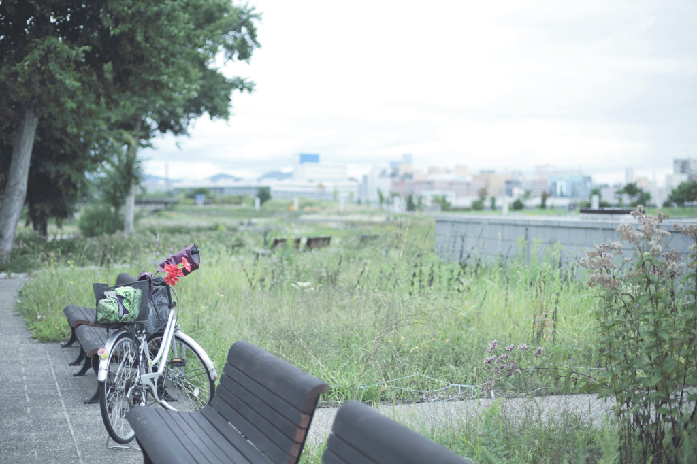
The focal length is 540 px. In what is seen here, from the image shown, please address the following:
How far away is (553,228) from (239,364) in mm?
8699

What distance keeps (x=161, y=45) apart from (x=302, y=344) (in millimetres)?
11806

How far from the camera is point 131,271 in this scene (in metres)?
9.29

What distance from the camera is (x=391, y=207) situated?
7.81m

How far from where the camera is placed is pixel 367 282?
23.1ft

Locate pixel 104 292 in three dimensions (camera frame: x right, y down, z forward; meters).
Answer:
(-1.72, 0.43, 3.80)

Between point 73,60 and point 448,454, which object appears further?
point 73,60

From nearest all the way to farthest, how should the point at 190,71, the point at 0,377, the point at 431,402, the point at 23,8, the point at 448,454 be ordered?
1. the point at 448,454
2. the point at 431,402
3. the point at 0,377
4. the point at 23,8
5. the point at 190,71

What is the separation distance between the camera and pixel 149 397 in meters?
4.70

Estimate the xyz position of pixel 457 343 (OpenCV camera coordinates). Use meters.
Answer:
(1.07, 1.10, 5.30)

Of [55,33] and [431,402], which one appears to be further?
[55,33]

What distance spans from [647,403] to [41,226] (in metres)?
20.2

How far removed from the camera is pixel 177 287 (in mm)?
7781

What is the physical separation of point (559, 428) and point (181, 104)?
21823 millimetres

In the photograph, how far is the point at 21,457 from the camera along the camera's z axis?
11.5ft

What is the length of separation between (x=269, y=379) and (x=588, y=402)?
2863 millimetres

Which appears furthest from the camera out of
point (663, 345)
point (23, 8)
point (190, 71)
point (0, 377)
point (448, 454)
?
point (190, 71)

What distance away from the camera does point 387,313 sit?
16.9ft

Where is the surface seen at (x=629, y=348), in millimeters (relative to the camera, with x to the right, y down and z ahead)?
(1612, 666, 3088)

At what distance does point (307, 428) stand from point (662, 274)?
2.21m

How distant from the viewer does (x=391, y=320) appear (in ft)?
16.2

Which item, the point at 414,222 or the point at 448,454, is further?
the point at 414,222

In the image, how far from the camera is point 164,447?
2512 millimetres
